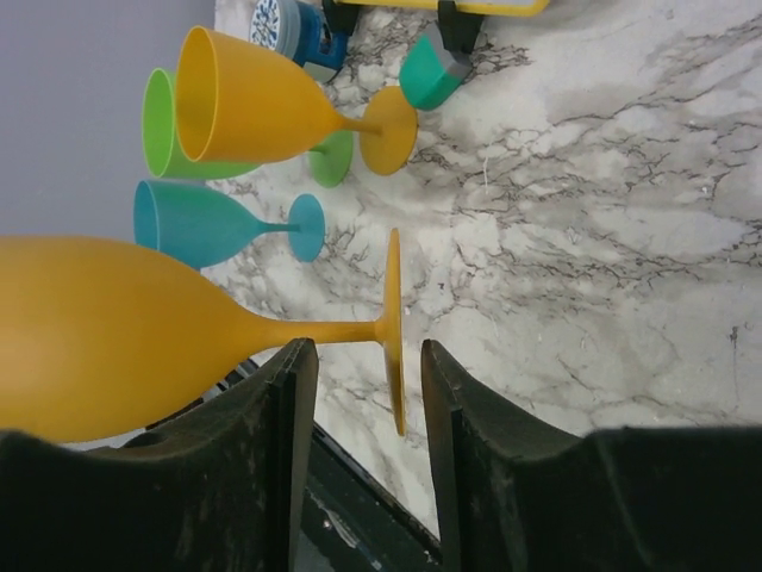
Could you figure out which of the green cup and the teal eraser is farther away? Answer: green cup
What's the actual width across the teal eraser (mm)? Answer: 46
